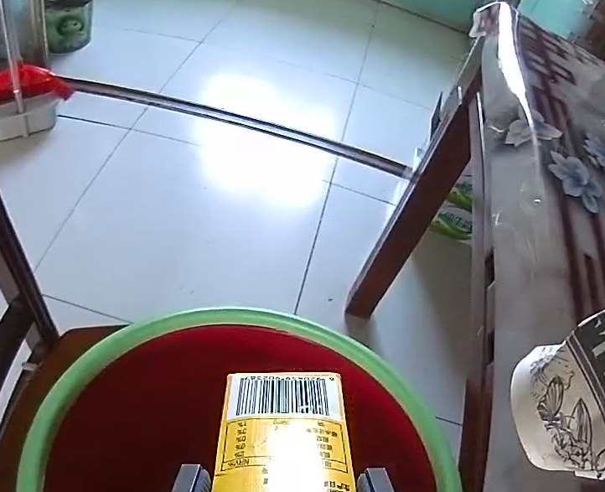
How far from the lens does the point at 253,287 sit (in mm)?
1129

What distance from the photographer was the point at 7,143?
1261mm

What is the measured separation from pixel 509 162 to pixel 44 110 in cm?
128.4

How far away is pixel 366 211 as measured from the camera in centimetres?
136.6

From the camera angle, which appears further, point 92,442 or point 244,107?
point 244,107

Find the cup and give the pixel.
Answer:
(599, 394)

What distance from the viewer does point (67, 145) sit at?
1.30 m

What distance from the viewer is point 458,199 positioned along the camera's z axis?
129.1 centimetres

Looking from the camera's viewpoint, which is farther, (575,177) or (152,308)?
(152,308)

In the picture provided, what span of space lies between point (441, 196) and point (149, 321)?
0.65 m

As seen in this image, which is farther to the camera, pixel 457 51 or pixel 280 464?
pixel 457 51

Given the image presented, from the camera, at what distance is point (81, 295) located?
1020mm

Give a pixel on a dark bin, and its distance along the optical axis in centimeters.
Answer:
(71, 6), 147.4 centimeters

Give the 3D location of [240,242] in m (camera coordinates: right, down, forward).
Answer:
(-0.143, -0.009, 1.199)

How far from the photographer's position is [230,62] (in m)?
1.71

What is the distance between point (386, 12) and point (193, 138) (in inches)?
57.63

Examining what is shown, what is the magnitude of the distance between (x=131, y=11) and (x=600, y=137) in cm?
191.4

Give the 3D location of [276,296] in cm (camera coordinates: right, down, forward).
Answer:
(-5.6, 11.0, 112.4)

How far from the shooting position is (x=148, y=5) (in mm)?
1915
